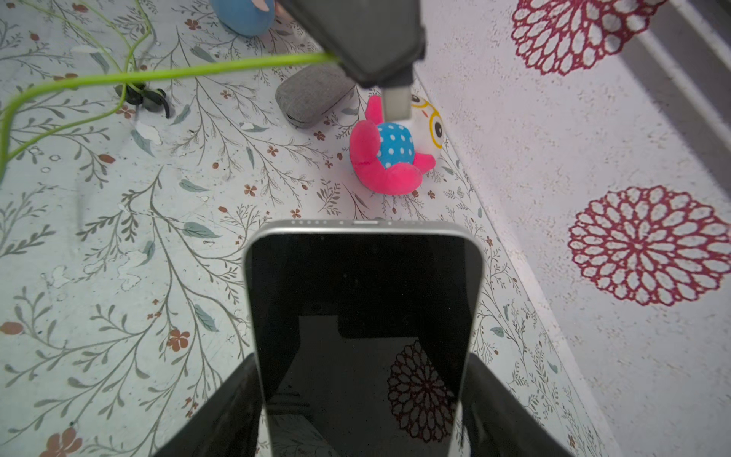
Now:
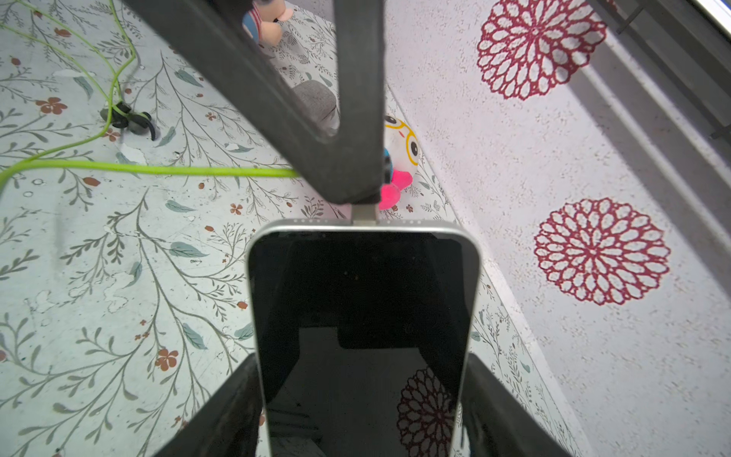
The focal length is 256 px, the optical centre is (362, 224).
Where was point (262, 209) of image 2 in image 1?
[277, 191]
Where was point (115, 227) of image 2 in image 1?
[129, 205]
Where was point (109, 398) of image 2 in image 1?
[122, 376]
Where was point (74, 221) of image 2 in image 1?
[89, 198]
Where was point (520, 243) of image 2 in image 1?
[552, 235]
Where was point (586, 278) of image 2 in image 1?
[629, 275]
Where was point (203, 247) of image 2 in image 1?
[217, 228]
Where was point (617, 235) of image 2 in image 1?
[670, 229]
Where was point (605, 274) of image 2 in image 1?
[652, 272]
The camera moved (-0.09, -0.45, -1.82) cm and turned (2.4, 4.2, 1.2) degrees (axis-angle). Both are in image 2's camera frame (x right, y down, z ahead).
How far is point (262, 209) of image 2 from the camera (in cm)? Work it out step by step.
Match in image 1: (277, 191)
Lens distortion: small
Without the rotation = (277, 191) rotated by (-2.4, -4.2, -1.2) degrees = (255, 203)
Parallax in x = 255 - 262 = -7 px, too small to triangulate
Depth by eye ~ 31.6 cm
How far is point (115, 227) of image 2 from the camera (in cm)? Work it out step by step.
Match in image 1: (129, 205)
Lens distortion: small
Without the rotation = (129, 205) rotated by (-2.4, -4.2, -1.2) degrees = (92, 220)
Parallax in x = 92 - 115 = -23 px
Pixels from centre = 92 - 362 = -270 px
Depth = (focal length * move right - pixels from centre * move ahead) / parallax = (256 * (-0.09) - (-270) * (-1.82)) / (-23) = (-23.04 - 491.4) / (-23) = -514.44 / (-23) = 22.4 cm
